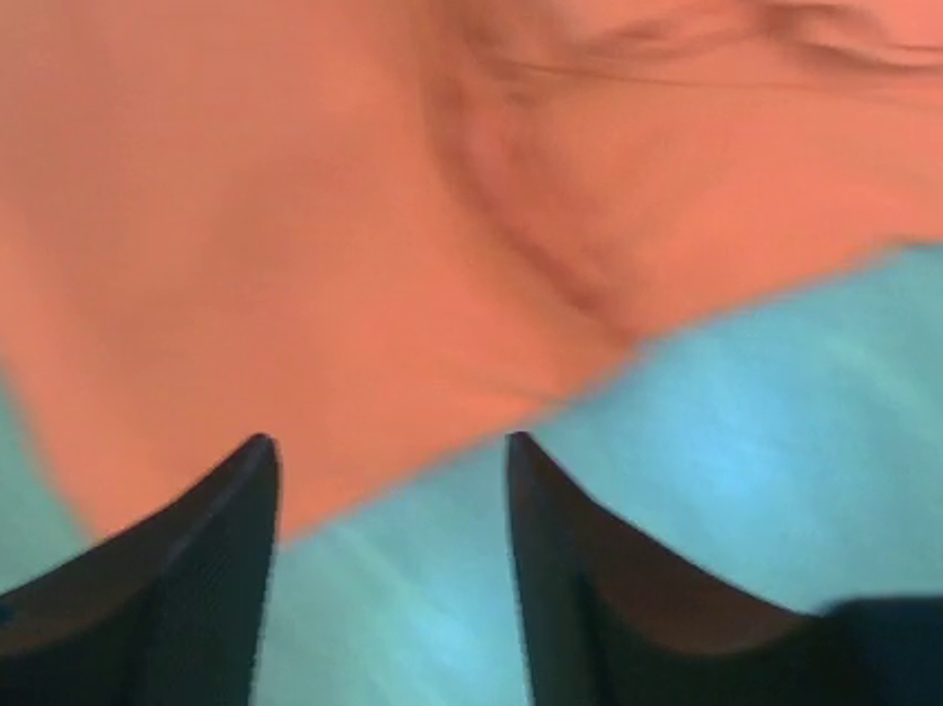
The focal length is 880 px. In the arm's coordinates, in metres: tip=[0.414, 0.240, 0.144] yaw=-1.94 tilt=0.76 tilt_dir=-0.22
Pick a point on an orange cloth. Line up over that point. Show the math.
Orange cloth: at (324, 125)
Going straight down, the gripper lands at: (459, 353)
Offset right in the picture ≈ -0.040 m
Offset up in the picture ≈ 0.069 m
Picture right, in the arm's axes = (cos(yaw), sin(yaw)) = (cos(-1.94), sin(-1.94)) = (-0.361, -0.933)
Picture up, in the arm's axes = (-sin(yaw), cos(yaw)) = (0.933, -0.361)
Move = offset right * picture right + offset up * picture up = -0.040 * (-0.361, -0.933) + 0.069 * (0.933, -0.361) = (0.079, 0.012) m
Goal = tip + move = (0.414, 0.240) + (0.079, 0.012) = (0.493, 0.252) m
Length of the move = sqrt(0.079^2 + 0.012^2) = 0.080 m
Lined up before the move (within 0.02 m)? 0.080 >= 0.02, so no
